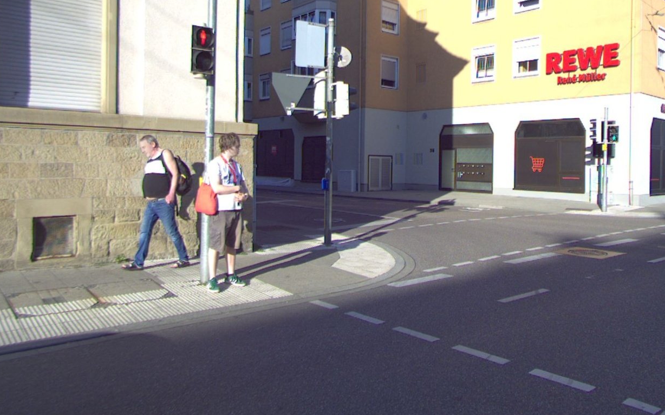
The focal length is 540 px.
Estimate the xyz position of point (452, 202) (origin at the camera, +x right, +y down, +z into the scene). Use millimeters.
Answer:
(4787, -204, 21053)

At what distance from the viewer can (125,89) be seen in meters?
7.57

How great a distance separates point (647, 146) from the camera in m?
19.4

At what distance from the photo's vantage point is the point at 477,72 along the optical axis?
985 inches

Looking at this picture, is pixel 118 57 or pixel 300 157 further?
pixel 300 157

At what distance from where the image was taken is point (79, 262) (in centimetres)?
727

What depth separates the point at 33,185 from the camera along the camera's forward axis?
6.89 meters

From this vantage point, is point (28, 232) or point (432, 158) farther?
point (432, 158)

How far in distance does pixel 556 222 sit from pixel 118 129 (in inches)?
422

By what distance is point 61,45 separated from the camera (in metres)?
7.19

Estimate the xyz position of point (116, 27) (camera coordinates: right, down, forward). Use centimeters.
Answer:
(-296, -238, 736)

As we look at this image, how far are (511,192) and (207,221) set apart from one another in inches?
765

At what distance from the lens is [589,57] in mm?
20258

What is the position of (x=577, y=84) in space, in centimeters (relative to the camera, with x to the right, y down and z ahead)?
(989, -477, 2085)

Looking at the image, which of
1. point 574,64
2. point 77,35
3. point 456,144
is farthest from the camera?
point 456,144

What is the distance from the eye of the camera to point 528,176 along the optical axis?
22944mm

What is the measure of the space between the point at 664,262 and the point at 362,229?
6234 millimetres

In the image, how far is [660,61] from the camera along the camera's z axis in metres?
19.9

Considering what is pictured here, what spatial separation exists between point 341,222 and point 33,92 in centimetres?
825

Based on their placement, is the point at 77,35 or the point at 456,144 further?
the point at 456,144

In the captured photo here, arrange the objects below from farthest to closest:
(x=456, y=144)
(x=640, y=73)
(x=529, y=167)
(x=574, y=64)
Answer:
(x=456, y=144) > (x=529, y=167) > (x=574, y=64) > (x=640, y=73)

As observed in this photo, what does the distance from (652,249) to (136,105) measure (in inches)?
345

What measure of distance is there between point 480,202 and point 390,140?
27.7 feet
